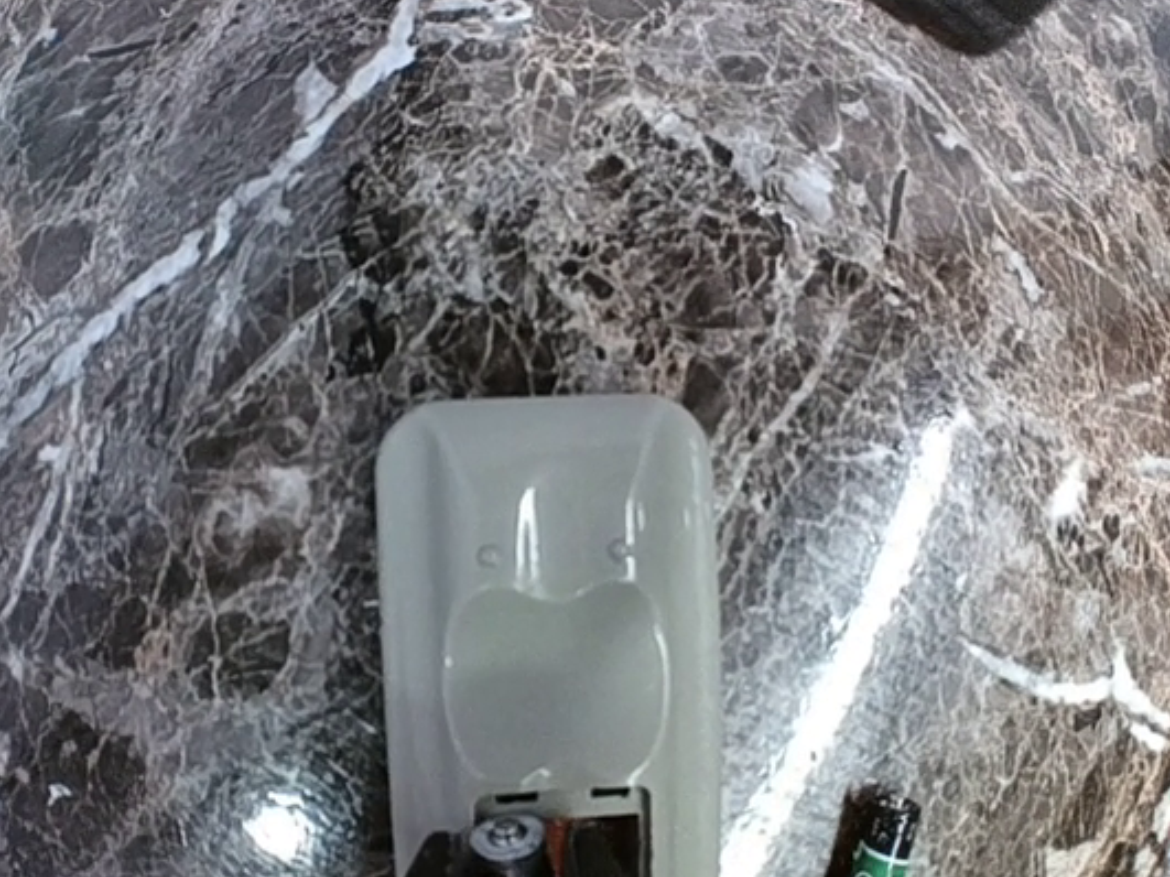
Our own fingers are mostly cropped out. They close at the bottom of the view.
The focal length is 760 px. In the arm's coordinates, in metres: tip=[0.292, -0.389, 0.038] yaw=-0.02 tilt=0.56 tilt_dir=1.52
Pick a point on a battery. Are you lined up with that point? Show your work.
Battery: pixel (891, 818)
Spot straight below the gripper: (510, 809)
Gap right in the image ~ 0.064 m
Gap up in the image ~ -0.005 m
Image right, in the arm's axes = (cos(yaw), sin(yaw)) = (cos(-0.02), sin(-0.02)) = (1.000, -0.020)
Image up, in the arm's axes = (-sin(yaw), cos(yaw)) = (0.020, 1.000)
Move = gap right * image right + gap up * image up = 0.064 * (1.000, -0.020) + (-0.005) * (0.020, 1.000) = (0.064, -0.006) m
Goal = tip + move = (0.292, -0.389) + (0.064, -0.006) = (0.356, -0.395) m
Length of the move = sqrt(0.064**2 + (-0.006)**2) = 0.064 m
Lined up (within 0.02 m)? 0.064 >= 0.02, so no
